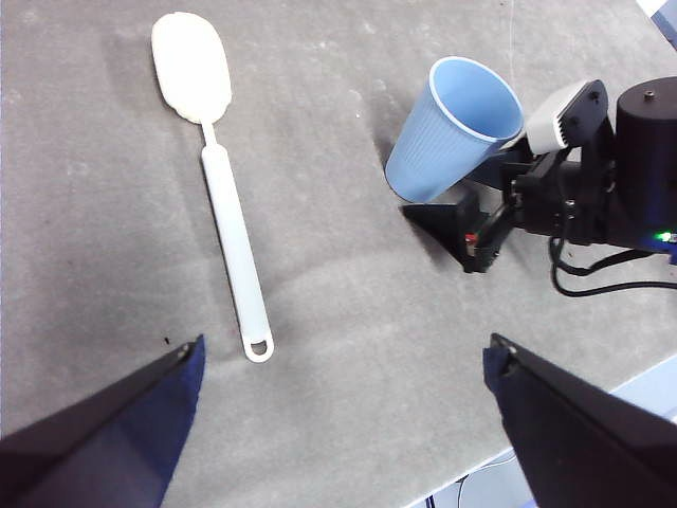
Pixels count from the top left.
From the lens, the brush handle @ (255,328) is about 12.8 inches away.
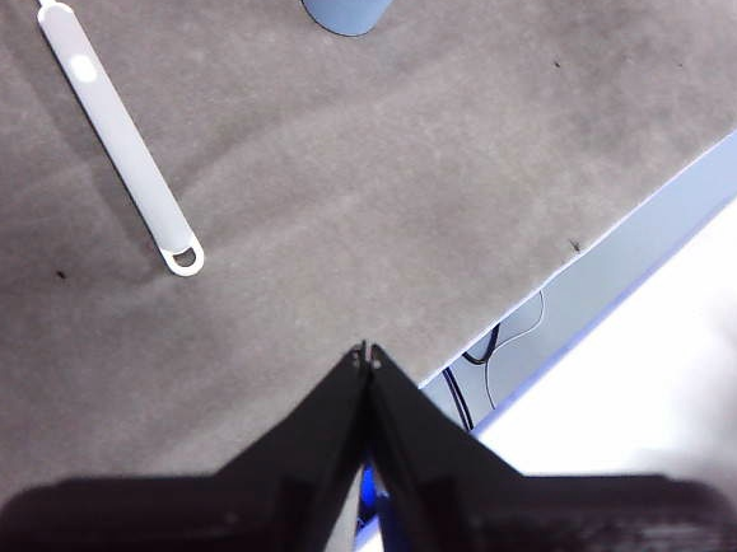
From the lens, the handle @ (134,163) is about 12.0 inches away.
